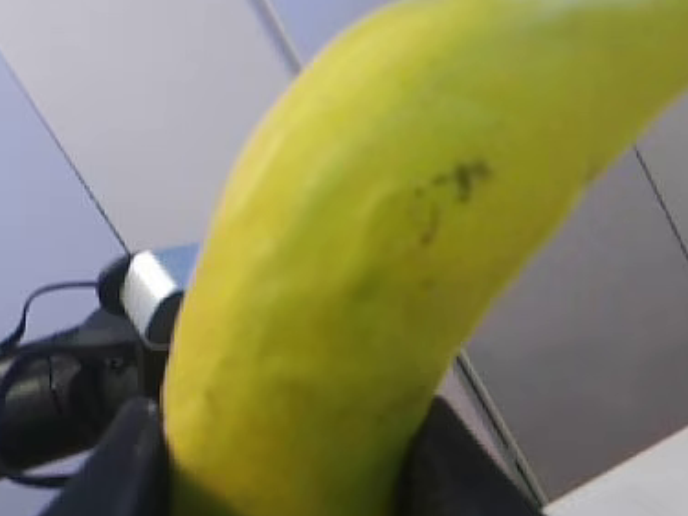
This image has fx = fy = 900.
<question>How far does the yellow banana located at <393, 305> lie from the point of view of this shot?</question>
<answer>roughly 90 mm</answer>
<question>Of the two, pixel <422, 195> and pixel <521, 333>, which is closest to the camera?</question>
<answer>pixel <422, 195></answer>
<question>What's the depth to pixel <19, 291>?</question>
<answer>roughly 1342 mm</answer>
